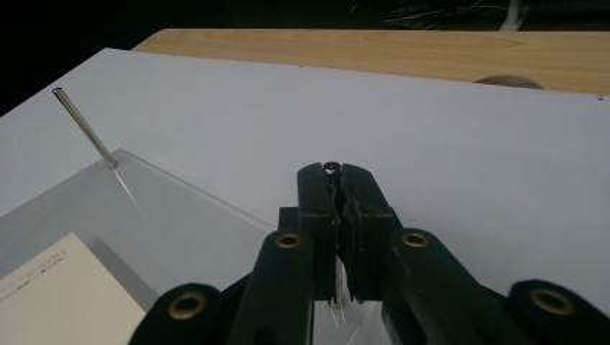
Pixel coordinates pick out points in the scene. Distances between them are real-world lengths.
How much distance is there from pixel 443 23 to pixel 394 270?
68.51 inches

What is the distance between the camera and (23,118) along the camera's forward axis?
1.262 ft

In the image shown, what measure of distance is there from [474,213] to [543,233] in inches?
1.04

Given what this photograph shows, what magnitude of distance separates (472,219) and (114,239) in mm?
209

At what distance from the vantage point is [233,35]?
1.384 ft

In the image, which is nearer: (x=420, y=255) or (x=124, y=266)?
(x=420, y=255)

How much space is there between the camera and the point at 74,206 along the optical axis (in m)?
0.237

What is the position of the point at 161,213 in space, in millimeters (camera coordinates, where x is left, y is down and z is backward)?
(93, 27, -204)

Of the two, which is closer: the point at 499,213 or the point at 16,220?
the point at 499,213

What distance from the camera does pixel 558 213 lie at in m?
0.132

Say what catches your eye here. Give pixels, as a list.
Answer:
- metal pin (330, 167)

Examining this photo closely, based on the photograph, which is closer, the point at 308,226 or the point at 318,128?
the point at 308,226

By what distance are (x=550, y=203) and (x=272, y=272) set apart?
0.449 ft

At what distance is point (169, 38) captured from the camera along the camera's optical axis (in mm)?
494

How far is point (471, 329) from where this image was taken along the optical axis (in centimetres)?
4.7

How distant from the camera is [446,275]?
0.059 metres

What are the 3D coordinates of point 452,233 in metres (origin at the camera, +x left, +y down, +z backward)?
(-0.067, 0.028, -0.140)

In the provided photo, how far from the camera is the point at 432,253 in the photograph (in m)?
0.066
